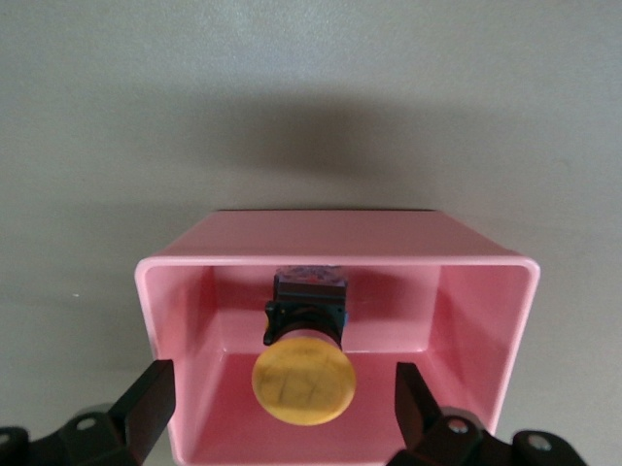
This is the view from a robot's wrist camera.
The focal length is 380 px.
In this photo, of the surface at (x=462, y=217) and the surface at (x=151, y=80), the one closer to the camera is the surface at (x=151, y=80).
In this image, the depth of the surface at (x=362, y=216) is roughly nineteen centimetres.
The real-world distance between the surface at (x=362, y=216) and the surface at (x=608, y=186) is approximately thirteen centimetres.
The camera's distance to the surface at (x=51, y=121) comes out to eighteen centimetres.
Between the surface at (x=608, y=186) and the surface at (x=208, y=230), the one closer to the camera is the surface at (x=208, y=230).
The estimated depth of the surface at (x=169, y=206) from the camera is nineteen centimetres.
